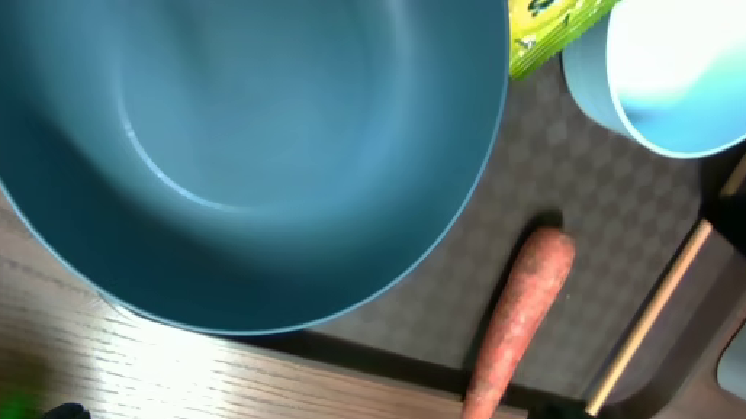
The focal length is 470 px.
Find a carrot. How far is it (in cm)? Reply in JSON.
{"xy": [543, 263], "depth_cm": 26.0}
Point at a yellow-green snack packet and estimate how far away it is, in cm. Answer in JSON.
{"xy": [550, 22], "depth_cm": 20.2}
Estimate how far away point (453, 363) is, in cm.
30.2
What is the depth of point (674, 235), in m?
0.30
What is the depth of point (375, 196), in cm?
23.4
